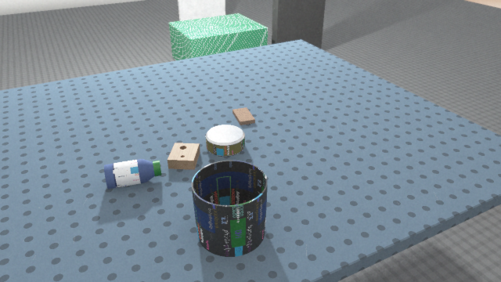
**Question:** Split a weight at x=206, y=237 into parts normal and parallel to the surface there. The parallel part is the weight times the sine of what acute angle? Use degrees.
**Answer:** About 88°.

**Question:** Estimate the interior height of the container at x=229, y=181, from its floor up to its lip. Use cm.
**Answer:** About 10 centimetres.

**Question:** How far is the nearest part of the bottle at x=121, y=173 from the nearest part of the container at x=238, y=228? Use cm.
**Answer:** About 14 centimetres.

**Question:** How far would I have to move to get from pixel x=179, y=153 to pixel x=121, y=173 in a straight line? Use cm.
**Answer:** About 13 centimetres.

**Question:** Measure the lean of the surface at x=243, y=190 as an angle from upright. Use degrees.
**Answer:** About 1°.

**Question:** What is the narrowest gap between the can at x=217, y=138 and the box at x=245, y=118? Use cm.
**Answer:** About 6 centimetres.

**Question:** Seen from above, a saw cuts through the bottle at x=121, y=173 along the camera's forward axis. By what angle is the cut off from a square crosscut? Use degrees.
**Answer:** About 17°.

